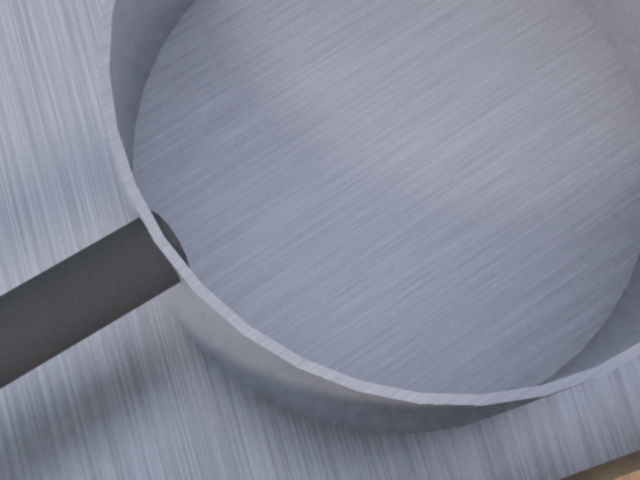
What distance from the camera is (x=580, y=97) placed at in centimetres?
54.7

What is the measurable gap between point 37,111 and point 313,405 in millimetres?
151

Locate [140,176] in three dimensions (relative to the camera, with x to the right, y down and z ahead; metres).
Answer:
(-0.063, -0.022, 0.525)

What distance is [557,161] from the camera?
1.775 ft

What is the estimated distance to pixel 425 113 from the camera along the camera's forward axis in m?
0.54

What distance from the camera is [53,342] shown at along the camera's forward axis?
397 millimetres

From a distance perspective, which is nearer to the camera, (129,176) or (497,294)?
(129,176)

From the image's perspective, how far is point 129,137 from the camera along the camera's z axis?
50.5cm

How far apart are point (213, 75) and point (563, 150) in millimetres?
130

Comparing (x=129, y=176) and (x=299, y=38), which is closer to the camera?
(x=129, y=176)

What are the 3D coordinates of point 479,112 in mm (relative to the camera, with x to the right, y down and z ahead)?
(58, -46, 542)

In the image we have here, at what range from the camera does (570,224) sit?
53.6cm

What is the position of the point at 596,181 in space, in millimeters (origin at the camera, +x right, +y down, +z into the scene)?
(100, -21, 541)

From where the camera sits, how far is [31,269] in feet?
1.70

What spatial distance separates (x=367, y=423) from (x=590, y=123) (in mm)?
145

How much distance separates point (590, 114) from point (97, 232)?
184 mm

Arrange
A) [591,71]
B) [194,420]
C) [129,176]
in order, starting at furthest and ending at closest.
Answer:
[591,71] > [194,420] > [129,176]

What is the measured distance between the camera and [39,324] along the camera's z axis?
39.3cm

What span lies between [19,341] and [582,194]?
0.762 ft

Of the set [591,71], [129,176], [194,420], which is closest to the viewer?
[129,176]

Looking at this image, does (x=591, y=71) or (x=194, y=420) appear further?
(x=591, y=71)

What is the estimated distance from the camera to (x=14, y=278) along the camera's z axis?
518 millimetres

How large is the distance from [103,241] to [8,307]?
0.107ft
